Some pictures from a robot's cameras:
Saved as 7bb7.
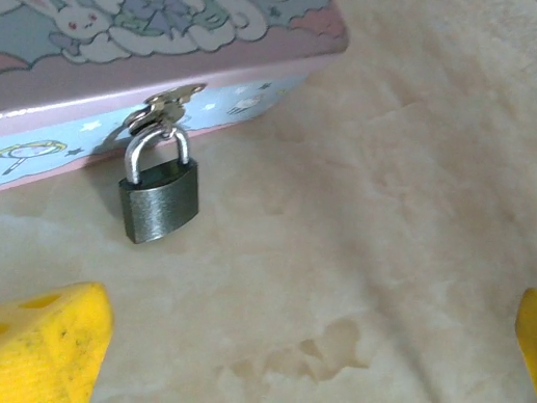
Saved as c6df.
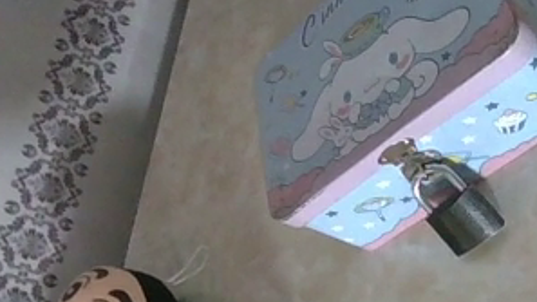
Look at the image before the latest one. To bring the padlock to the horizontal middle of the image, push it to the right.
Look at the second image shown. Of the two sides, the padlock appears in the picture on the right.
